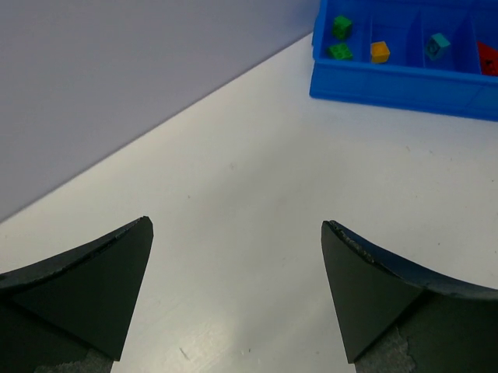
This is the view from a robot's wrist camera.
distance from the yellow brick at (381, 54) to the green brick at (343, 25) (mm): 91
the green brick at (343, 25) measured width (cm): 3.5
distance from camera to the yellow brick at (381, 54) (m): 0.532
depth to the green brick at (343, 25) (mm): 558
